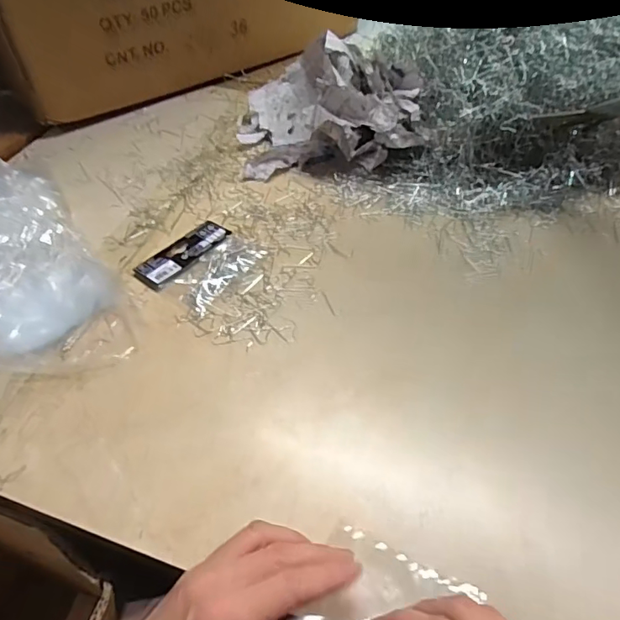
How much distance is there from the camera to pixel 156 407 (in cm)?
39.7

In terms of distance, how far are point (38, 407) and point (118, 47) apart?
0.46 metres

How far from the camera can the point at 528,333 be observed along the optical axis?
0.44 metres

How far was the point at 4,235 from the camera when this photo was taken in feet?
1.52

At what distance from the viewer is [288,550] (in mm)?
288

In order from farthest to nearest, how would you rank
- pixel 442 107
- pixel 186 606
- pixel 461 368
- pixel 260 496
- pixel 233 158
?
pixel 233 158, pixel 442 107, pixel 461 368, pixel 260 496, pixel 186 606

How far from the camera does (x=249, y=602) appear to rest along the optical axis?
0.836 feet

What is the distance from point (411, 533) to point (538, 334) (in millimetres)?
210

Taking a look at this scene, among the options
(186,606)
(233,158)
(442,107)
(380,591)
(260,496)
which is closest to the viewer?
(186,606)

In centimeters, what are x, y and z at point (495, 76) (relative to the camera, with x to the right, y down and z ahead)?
(18.3, -23.0, 50.2)

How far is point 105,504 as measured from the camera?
0.35 metres

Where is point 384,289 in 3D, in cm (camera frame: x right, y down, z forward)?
(6.8, -1.9, 46.8)

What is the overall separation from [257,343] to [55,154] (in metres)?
0.40

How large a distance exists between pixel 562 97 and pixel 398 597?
463mm

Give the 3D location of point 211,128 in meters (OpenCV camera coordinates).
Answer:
(-0.130, -0.238, 0.669)

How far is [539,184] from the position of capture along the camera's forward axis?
533 millimetres

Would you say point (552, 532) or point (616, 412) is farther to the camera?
point (616, 412)

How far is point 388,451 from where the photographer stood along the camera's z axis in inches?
14.50

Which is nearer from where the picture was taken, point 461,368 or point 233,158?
point 461,368

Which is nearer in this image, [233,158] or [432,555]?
[432,555]

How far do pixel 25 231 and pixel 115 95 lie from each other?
28.1 cm

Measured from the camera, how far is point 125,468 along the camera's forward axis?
369 millimetres

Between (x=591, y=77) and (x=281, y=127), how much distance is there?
0.34 metres
